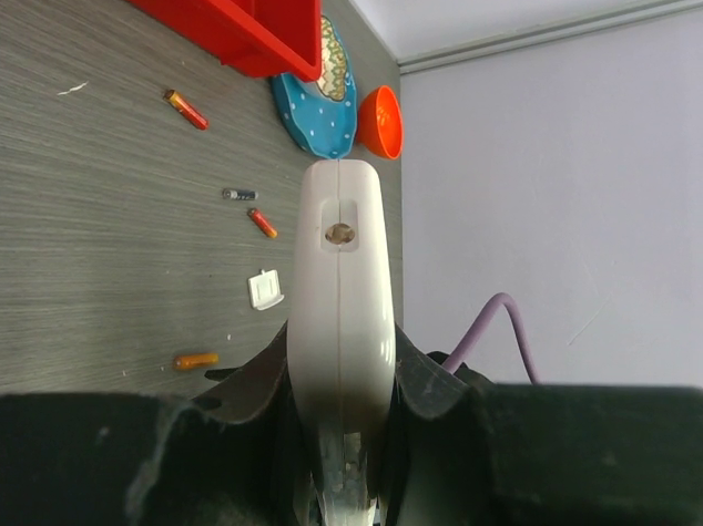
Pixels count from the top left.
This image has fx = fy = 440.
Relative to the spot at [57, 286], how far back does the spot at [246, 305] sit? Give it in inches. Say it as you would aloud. seven inches
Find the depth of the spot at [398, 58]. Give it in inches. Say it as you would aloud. thirty-seven inches
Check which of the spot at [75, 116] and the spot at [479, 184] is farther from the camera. the spot at [479, 184]
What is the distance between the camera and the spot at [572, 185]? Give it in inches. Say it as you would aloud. thirty-two inches
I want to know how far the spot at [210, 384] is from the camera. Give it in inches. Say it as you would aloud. sixteen inches
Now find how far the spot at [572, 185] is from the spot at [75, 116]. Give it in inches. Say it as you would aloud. thirty-one inches
